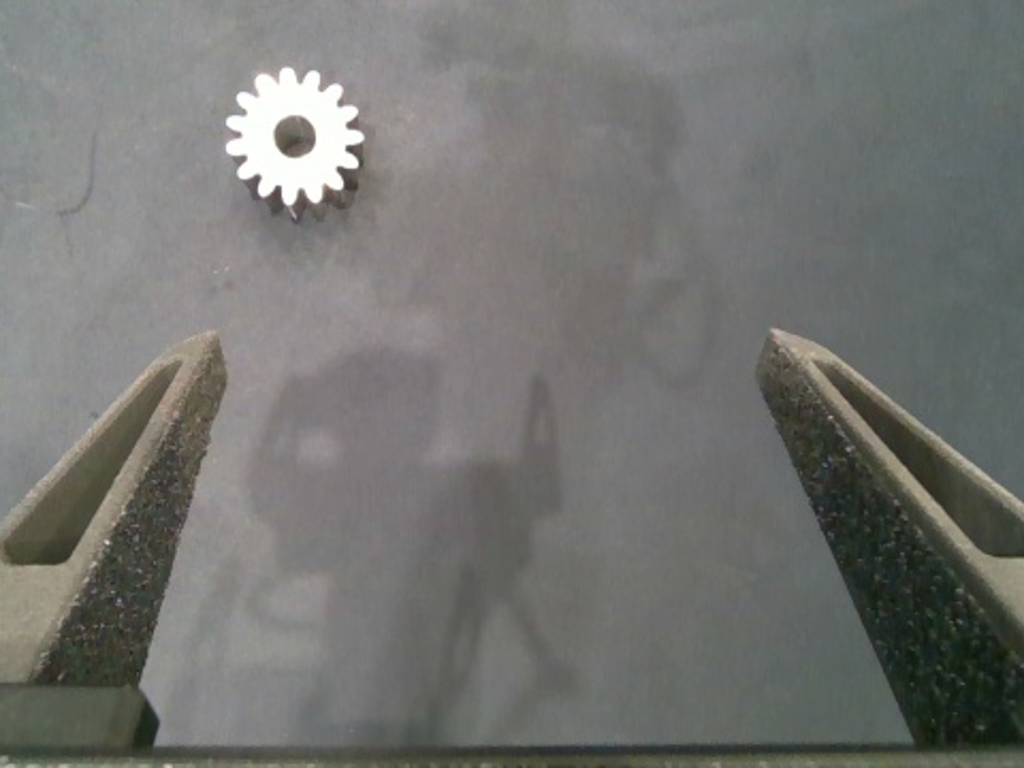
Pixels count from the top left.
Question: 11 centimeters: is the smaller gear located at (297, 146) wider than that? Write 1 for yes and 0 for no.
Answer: 0

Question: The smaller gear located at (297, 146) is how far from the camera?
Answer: Around 27.4 centimeters

